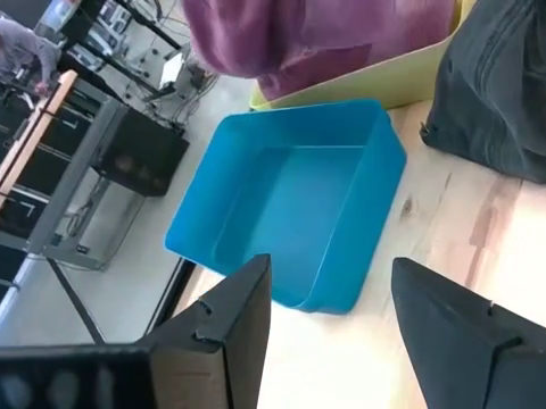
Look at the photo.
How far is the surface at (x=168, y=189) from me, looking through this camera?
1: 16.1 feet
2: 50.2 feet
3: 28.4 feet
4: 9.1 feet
4

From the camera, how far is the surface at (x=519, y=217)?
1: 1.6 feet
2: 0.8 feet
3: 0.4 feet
2

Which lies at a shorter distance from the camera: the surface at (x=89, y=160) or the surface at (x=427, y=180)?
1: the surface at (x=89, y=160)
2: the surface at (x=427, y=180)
2

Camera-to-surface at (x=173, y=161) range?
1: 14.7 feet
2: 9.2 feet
2

